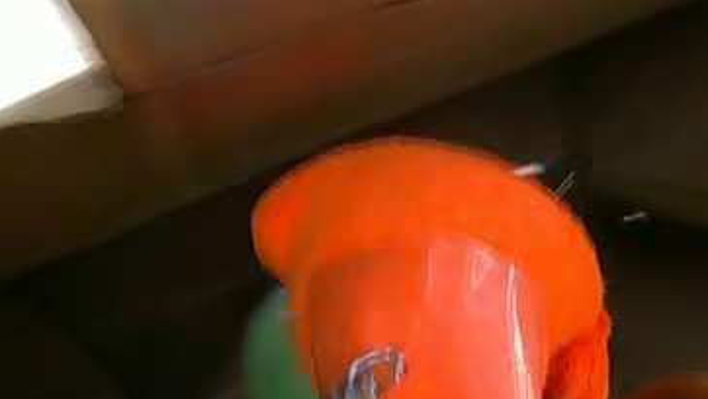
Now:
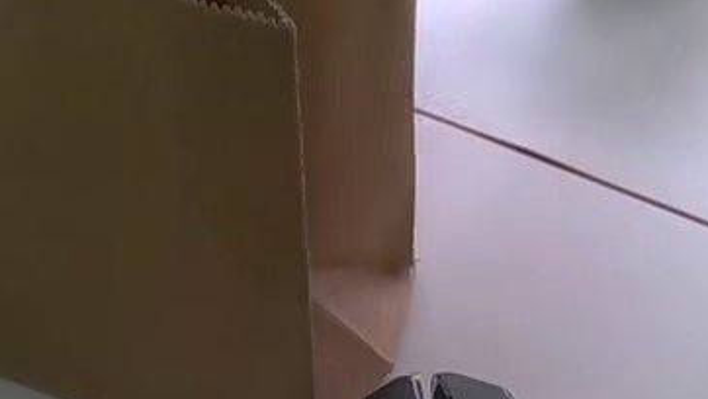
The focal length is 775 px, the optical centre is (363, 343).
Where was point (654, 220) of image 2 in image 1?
out of view
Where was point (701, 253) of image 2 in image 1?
out of view
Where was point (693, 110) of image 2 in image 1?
out of view
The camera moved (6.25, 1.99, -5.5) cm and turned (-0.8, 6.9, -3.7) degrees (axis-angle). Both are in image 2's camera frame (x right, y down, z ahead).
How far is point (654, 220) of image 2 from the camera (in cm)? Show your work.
In image 1: out of view, so can't triangulate
Estimated depth: about 30.2 cm
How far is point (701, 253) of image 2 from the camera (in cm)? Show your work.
In image 1: out of view, so can't triangulate
Estimated depth: about 29.2 cm
